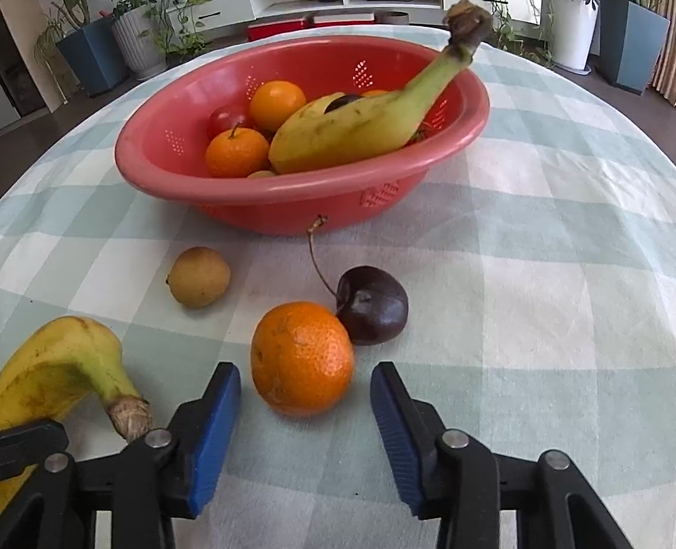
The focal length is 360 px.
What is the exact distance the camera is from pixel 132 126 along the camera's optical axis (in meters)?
0.163

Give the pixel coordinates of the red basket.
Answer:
[301,208]

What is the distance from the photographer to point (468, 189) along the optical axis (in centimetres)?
19.0

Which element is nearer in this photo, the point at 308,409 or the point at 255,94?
the point at 308,409

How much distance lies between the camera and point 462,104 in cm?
14.7

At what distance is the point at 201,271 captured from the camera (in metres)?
0.149

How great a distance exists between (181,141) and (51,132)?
2.395 m

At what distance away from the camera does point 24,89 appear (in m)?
1.736

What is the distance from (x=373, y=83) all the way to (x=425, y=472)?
0.785 feet

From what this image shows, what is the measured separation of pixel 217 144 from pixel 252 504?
0.590 ft

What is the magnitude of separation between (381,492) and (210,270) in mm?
114

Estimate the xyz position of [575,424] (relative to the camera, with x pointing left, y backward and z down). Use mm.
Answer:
(-95, -110, 57)

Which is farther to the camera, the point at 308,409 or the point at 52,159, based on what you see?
the point at 52,159

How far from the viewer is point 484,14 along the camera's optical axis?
0.319ft

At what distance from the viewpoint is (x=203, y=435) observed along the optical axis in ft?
0.251

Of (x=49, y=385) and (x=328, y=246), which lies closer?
(x=49, y=385)

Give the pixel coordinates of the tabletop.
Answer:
(564, 296)

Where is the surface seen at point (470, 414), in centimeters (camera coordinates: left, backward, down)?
(-5.0, -12.0, 5.1)

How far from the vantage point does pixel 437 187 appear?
0.192 m
